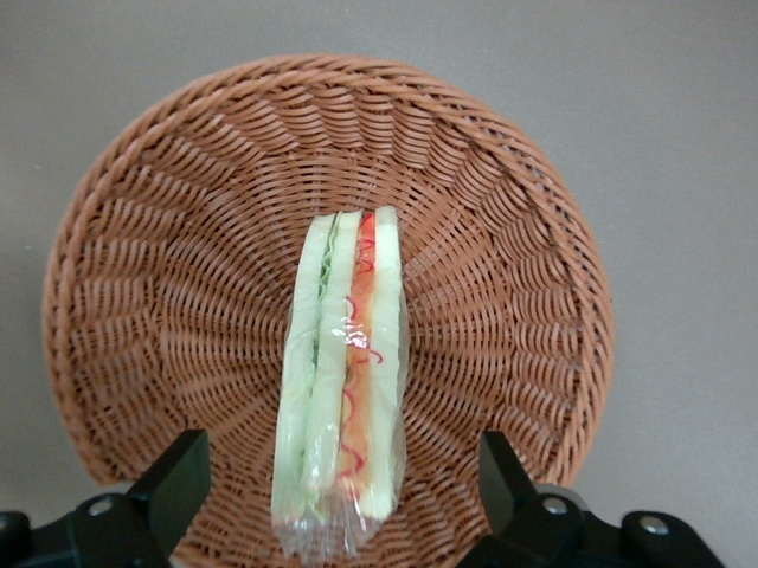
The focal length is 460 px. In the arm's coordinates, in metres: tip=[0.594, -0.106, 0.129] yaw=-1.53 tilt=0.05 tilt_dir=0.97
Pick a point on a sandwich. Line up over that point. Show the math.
Sandwich: pixel (345, 379)
Where the gripper would land: (353, 413)
Gap right in the image ≈ -0.004 m
Gap up in the image ≈ 0.012 m
Image right, in the arm's axes = (cos(yaw), sin(yaw)) = (cos(-1.53), sin(-1.53)) = (0.041, -0.999)
Image up, in the arm's axes = (-sin(yaw), cos(yaw)) = (0.999, 0.041)
Move = gap right × image right + gap up × image up = -0.004 × (0.041, -0.999) + 0.012 × (0.999, 0.041) = (0.012, 0.004) m
Goal = tip + move = (0.594, -0.106) + (0.012, 0.004) = (0.606, -0.102) m
Distance to move = √(0.012² + 0.004²) = 0.013 m
Already lined up (within 0.02 m)? 0.013 < 0.02, so yes
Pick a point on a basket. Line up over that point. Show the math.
Basket: pixel (155, 237)
Where the gripper would land: (353, 413)
Gap right in the image ≈ -0.120 m
Gap up in the image ≈ 0.070 m
Image right, in the arm's axes = (cos(yaw), sin(yaw)) = (cos(-1.53), sin(-1.53)) = (0.041, -0.999)
Image up, in the arm's axes = (-sin(yaw), cos(yaw)) = (0.999, 0.041)
Move = gap right × image right + gap up × image up = -0.120 × (0.041, -0.999) + 0.070 × (0.999, 0.041) = (0.065, 0.123) m
Goal = tip + move = (0.594, -0.106) + (0.065, 0.123) = (0.659, 0.017) m
Distance to move = √(0.065² + 0.123²) = 0.139 m
Already lined up (within 0.02 m)? 0.139 ≥ 0.02, so no
